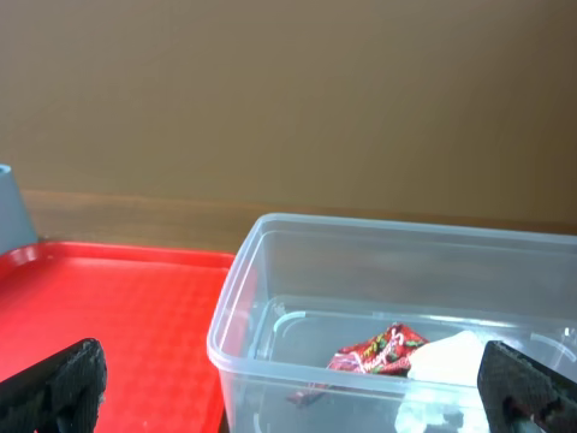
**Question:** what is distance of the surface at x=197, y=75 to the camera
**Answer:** 57 centimeters.

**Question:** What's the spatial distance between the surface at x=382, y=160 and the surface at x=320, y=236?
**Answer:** 28 centimeters.

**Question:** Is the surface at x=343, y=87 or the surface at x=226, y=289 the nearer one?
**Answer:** The surface at x=226, y=289.

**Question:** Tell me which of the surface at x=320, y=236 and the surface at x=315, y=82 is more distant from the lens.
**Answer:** The surface at x=315, y=82.

